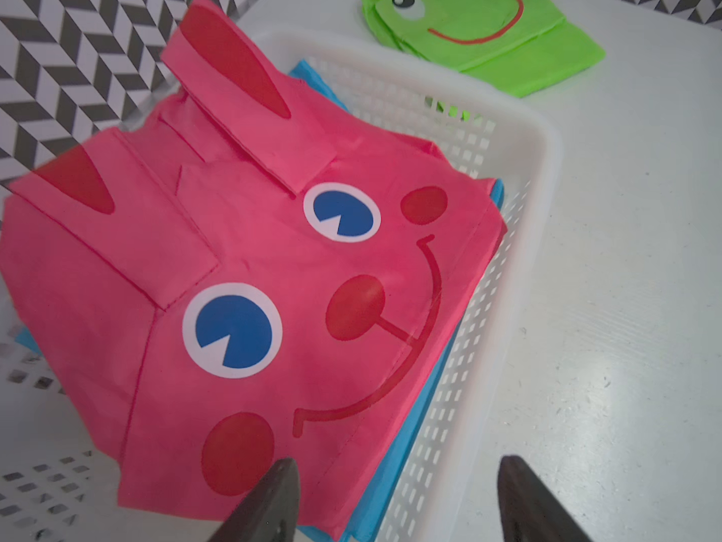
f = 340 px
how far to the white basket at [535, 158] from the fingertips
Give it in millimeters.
218 mm.

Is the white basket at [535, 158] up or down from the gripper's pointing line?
Up.

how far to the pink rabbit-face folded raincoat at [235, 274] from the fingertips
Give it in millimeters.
128 mm.

